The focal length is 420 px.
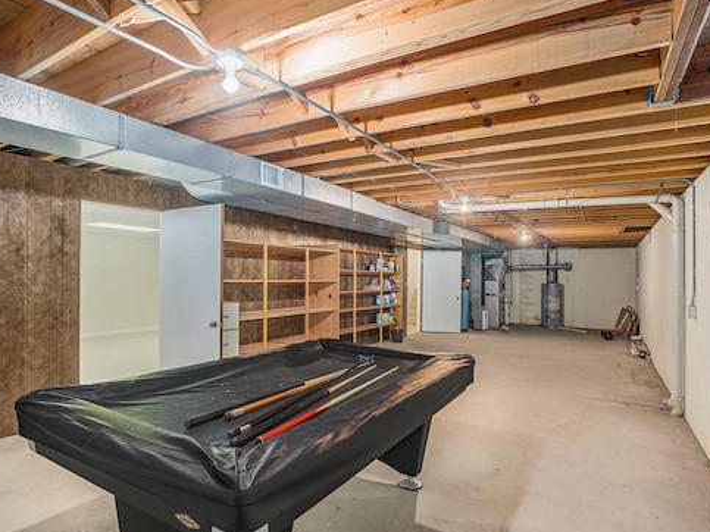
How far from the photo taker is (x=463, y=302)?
1023cm

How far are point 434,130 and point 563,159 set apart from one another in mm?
1333

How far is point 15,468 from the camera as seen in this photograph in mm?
2674

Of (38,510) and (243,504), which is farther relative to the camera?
(38,510)

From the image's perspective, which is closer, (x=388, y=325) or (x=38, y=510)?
(x=38, y=510)

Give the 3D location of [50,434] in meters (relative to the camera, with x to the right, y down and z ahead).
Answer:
(-1.04, 0.58, 1.36)

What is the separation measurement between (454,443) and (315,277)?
134 inches

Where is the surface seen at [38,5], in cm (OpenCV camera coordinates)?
(-148, -122, 192)

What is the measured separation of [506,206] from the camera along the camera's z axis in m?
5.17

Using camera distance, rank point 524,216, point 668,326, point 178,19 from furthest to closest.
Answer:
point 524,216 → point 668,326 → point 178,19

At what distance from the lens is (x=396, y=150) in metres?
3.39

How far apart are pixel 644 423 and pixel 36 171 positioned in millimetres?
5770

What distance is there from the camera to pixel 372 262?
7.67 m

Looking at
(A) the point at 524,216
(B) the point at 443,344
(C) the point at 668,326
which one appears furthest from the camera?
(B) the point at 443,344

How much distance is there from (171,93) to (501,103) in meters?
1.99

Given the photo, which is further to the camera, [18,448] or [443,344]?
[443,344]

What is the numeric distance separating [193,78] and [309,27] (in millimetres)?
975

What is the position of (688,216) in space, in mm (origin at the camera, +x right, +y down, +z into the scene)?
(3084, -449, 4140)

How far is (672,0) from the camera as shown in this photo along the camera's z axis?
178 centimetres

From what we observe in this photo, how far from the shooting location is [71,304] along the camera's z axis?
11.8ft

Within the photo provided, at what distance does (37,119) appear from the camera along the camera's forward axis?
218cm

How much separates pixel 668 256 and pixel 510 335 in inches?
180

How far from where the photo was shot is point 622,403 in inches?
179
